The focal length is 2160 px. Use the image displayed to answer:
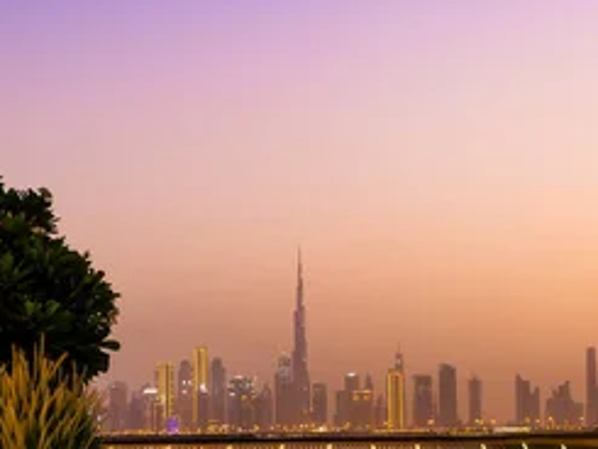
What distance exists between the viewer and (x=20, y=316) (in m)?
28.3

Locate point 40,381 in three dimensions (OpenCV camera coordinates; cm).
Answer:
(-233, 142, 1940)

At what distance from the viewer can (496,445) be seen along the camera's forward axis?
34.7 meters

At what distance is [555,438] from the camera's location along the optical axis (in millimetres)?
25813

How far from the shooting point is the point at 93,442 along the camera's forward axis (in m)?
21.6

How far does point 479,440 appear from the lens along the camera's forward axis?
3686cm

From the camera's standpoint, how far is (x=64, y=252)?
101 feet

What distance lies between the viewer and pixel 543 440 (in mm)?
27419

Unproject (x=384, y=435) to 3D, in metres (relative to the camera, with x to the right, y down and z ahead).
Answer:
(1.83, 4.53, 46.14)

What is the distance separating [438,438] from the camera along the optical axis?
135ft

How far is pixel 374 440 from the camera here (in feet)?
149

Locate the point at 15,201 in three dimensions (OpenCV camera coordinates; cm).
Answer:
(-418, -34, 3191)
